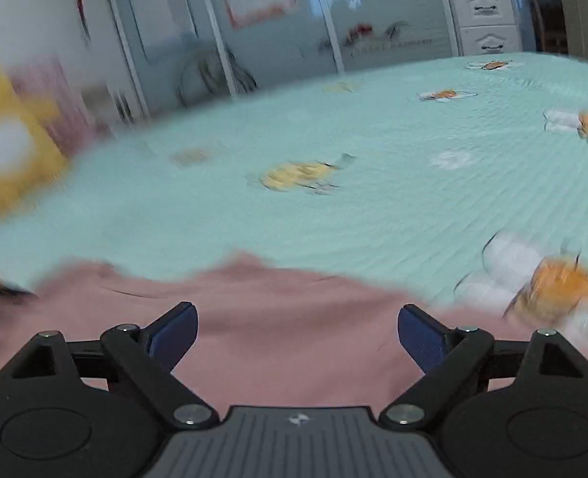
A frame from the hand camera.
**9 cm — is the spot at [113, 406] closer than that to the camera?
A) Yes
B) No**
A

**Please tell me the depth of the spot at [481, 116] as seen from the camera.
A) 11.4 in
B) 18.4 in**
B

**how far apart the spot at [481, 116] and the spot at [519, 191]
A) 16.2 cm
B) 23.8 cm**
B

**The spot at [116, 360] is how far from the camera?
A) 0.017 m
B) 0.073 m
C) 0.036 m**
B

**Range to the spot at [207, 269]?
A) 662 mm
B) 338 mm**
B

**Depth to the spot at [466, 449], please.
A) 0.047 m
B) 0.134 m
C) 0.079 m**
A

